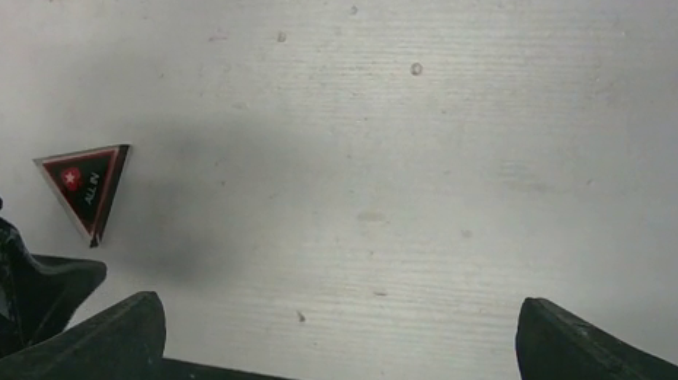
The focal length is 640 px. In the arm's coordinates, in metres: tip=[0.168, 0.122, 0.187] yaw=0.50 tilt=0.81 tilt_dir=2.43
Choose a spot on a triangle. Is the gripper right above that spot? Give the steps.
Triangle: at (83, 173)
Going straight down, the gripper lands at: (468, 219)
Offset right in the image ≈ -0.240 m
Offset up in the image ≈ 0.019 m
Image right, in the arm's axes = (cos(yaw), sin(yaw)) = (cos(0.50), sin(0.50)) = (0.878, 0.479)
Image up, in the arm's axes = (-sin(yaw), cos(yaw)) = (-0.479, 0.878)
Move = offset right × image right + offset up × image up = -0.240 × (0.878, 0.479) + 0.019 × (-0.479, 0.878) = (-0.220, -0.098) m
Goal = tip + move = (0.168, 0.122) + (-0.220, -0.098) = (-0.052, 0.024) m
Distance to move = √((-0.220)² + (-0.098)²) = 0.241 m
Lined up (within 0.02 m)? 0.241 ≥ 0.02, so no
